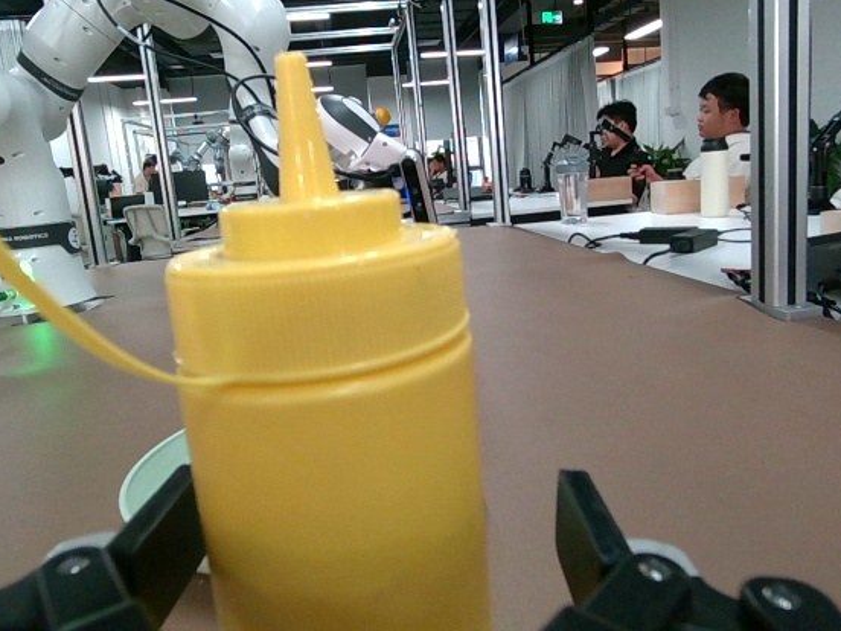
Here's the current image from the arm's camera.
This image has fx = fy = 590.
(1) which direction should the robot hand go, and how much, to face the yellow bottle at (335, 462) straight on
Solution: 6 mm left / 33 mm up
